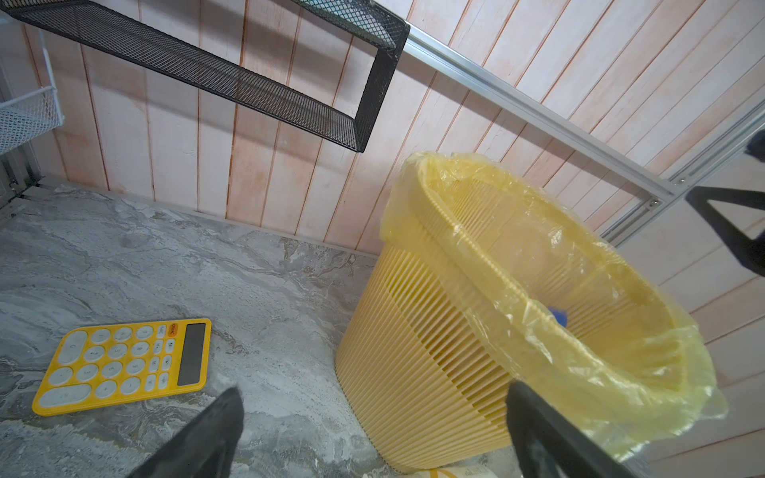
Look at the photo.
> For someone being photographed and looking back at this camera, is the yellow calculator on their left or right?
Right.
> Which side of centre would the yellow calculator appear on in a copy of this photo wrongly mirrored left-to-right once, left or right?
Right.
